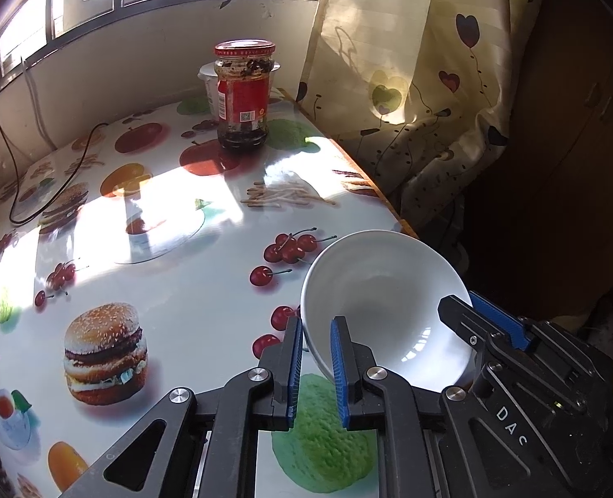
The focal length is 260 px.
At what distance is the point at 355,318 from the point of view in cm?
15.9

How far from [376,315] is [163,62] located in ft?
1.672

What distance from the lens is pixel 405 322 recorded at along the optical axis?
6.37 inches

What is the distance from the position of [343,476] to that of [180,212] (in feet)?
0.872

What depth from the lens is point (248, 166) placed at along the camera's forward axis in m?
0.283

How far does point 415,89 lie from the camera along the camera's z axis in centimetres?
35.7

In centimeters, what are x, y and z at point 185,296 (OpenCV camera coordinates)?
(-9.6, 3.7, 18.5)

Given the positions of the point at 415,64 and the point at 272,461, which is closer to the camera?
the point at 272,461

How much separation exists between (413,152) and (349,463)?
1.524 feet

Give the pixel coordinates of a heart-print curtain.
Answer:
(415, 83)

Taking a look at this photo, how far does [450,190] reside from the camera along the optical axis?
418 mm

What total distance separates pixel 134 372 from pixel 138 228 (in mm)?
138

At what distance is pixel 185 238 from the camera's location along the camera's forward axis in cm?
21.5

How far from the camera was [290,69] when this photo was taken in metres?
0.434

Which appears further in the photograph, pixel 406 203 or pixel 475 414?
pixel 406 203

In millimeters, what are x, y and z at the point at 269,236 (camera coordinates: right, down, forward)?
(-33, -11, 227)

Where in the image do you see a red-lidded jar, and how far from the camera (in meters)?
(244,96), 0.237 meters

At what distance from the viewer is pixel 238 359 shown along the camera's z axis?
0.164 metres

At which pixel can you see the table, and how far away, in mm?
(182, 296), 184 mm

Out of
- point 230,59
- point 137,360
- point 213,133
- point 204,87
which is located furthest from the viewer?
point 204,87
